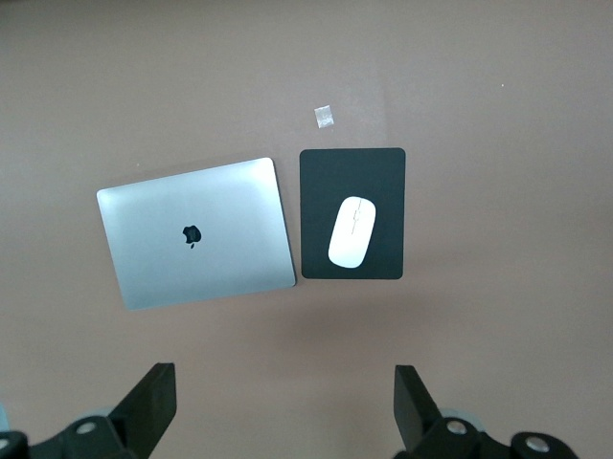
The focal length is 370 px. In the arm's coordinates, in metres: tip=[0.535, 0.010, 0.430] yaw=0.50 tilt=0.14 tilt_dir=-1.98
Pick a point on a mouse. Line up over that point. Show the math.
Mouse: at (351, 231)
Spot straight below the gripper: (333, 225)
Error right in the picture ≈ 0.030 m
Error up in the picture ≈ -0.010 m
Picture right, in the arm's axes = (cos(yaw), sin(yaw)) = (cos(0.50), sin(0.50)) = (0.878, 0.479)
Picture up, in the arm's axes = (-sin(yaw), cos(yaw)) = (-0.479, 0.878)
Move = error right · picture right + error up · picture up = 0.030 · (0.878, 0.479) + (-0.010) · (-0.479, 0.878) = (0.031, 0.006) m
Goal = tip + move = (0.535, 0.010) + (0.031, 0.006) = (0.566, 0.016) m
Length of the move = √(0.031² + 0.006²) = 0.032 m
Already lined up (within 0.02 m)? 0.032 ≥ 0.02, so no
